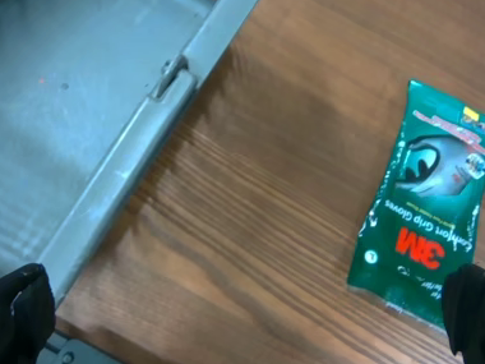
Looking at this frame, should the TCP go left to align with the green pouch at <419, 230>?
no
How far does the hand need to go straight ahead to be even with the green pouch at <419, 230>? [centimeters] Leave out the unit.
30.9
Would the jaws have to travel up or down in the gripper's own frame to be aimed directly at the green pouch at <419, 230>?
down
